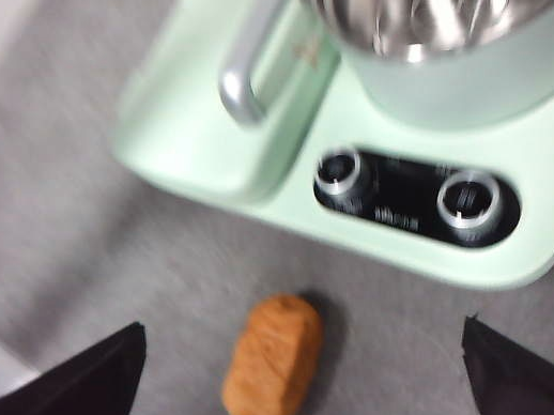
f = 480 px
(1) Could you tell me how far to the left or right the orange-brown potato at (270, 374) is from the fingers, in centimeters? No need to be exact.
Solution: About 2 centimeters left.
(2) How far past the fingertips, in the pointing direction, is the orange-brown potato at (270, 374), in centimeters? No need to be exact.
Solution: 15 centimeters in the pointing direction.
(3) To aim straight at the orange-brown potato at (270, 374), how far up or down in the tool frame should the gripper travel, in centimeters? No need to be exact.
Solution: Approximately 13 centimeters down.
